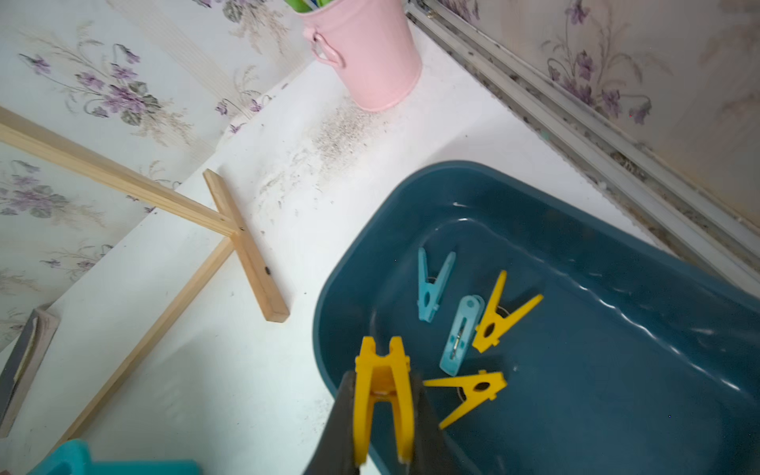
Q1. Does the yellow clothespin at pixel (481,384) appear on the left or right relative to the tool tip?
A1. Right.

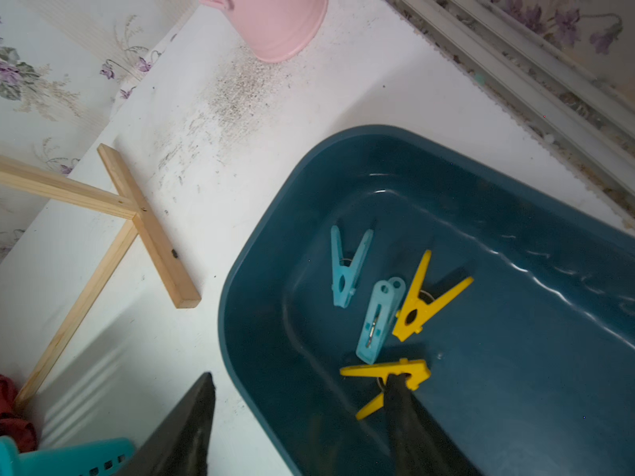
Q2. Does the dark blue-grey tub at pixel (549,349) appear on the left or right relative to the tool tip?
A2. Right.

